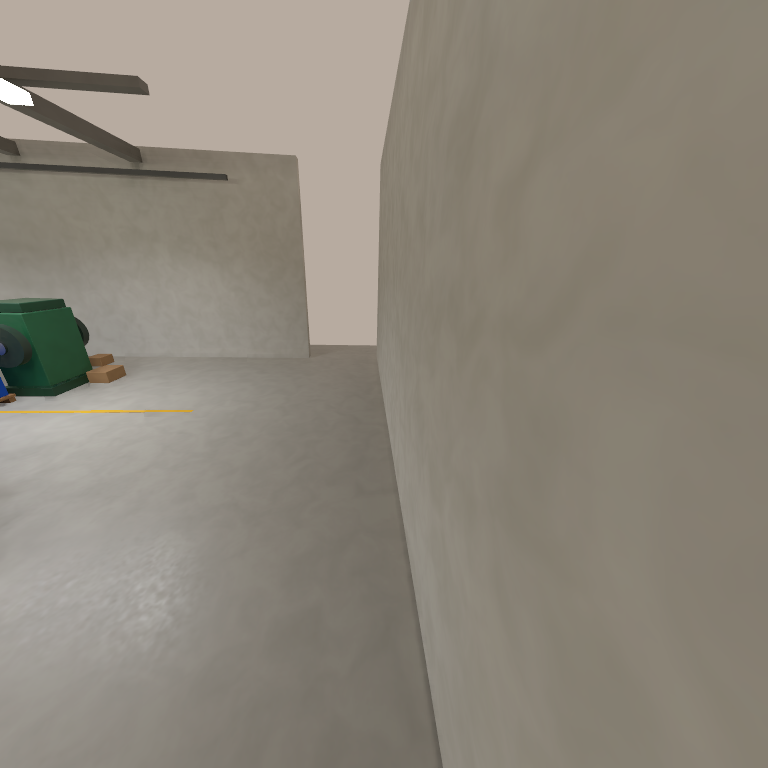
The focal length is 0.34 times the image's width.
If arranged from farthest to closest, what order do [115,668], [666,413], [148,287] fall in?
[148,287] > [115,668] > [666,413]

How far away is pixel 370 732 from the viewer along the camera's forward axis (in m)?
1.69

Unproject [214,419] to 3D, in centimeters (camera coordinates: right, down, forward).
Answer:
(-288.3, 60.4, 499.1)

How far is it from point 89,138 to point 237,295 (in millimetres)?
3525

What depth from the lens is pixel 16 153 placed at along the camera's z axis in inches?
247.40

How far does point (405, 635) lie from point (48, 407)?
699.4 cm

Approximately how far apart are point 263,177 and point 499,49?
25.006 ft

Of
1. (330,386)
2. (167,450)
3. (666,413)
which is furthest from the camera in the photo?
(330,386)

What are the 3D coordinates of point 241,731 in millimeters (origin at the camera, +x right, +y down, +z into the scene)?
(-814, 1985, 1676)

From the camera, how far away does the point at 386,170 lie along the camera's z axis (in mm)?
5310

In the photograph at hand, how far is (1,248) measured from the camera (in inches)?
273.91

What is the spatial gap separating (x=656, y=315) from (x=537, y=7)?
35.21 inches

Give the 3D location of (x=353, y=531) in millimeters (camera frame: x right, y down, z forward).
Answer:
(-308, 1490, 2964)

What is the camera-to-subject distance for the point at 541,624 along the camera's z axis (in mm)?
716

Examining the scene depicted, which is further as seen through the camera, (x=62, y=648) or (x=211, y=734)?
(x=62, y=648)

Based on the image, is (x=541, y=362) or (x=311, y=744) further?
(x=311, y=744)

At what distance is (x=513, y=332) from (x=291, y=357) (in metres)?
8.17

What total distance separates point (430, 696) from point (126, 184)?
10.16 metres

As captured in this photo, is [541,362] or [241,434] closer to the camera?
[541,362]

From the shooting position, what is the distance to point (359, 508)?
3.25 meters

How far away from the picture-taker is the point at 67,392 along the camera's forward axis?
581.8 centimetres

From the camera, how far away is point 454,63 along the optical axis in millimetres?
1399

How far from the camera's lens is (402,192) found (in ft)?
10.49
